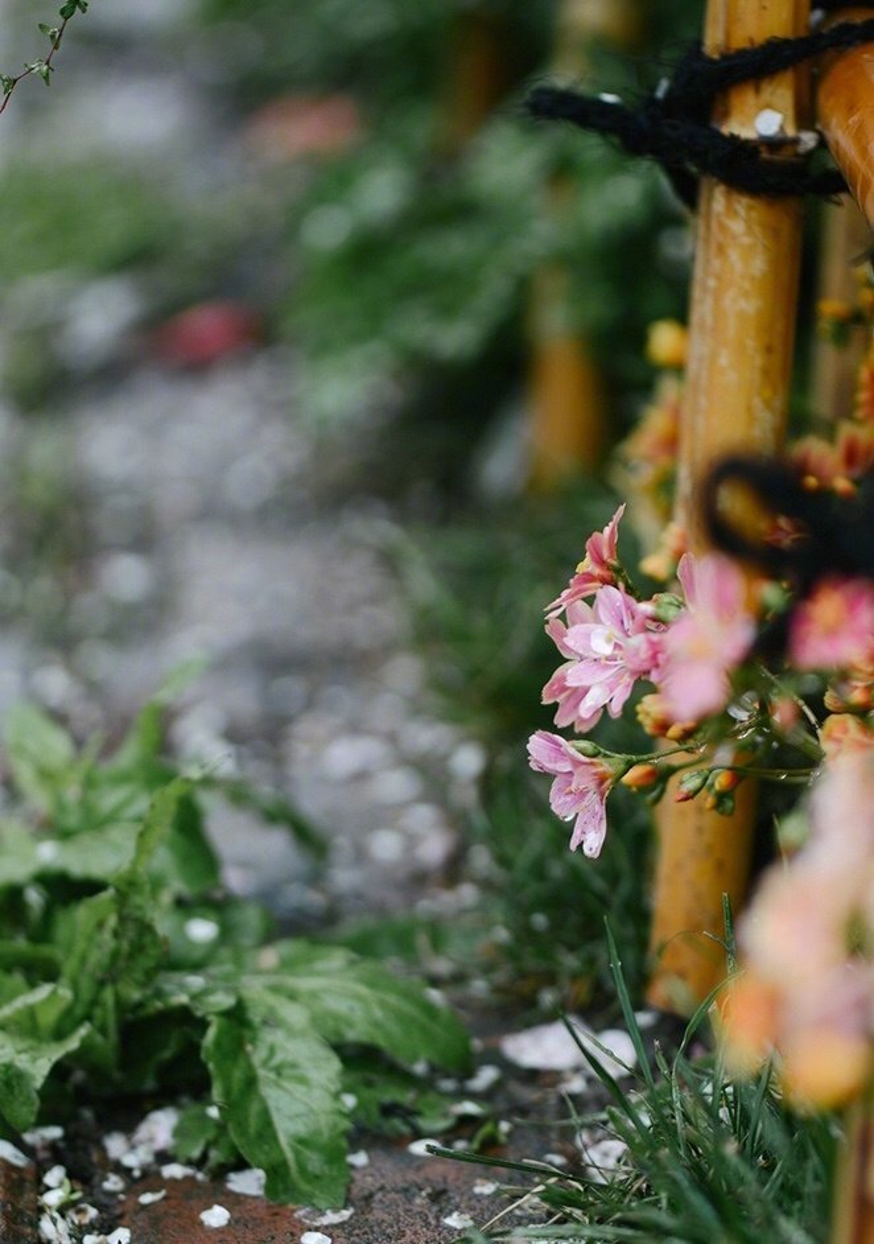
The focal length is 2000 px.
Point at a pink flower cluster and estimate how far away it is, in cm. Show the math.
Position in the image: (630, 659)
Edges: (551, 802), (706, 556)
Size in the image = sqrt((706 - 551)^2 + (802 - 556)^2) = 291 px
Real size: about 5.2 cm
Depth = focal length * real size / size in the image = 2000 * 5.2 / 291 = 35.7 cm
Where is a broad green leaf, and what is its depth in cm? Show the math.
Position in the image: (366, 1004)
Edges: (263, 954), (469, 1054)
Size in the image = sqrt((469 - 263)^2 + (1054 - 954)^2) = 229 px
Real size: about 4.9 cm
Depth = focal length * real size / size in the image = 2000 * 4.9 / 229 = 42.8 cm
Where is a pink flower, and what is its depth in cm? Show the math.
Position in the image: (705, 637)
Edges: (688, 720), (720, 555)
Size in the image = sqrt((720 - 688)^2 + (720 - 555)^2) = 168 px
Real size: about 2.7 cm
Depth = focal length * real size / size in the image = 2000 * 2.7 / 168 = 32.1 cm
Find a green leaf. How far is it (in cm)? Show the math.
Position in the image: (280, 1099)
Edges: (246, 993), (325, 1207)
Size in the image = sqrt((325 - 246)^2 + (1207 - 993)^2) = 228 px
Real size: about 4.6 cm
Depth = focal length * real size / size in the image = 2000 * 4.6 / 228 = 40.4 cm
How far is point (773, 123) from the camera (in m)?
0.393
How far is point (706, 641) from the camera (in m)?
0.317
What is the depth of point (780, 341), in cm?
41.2
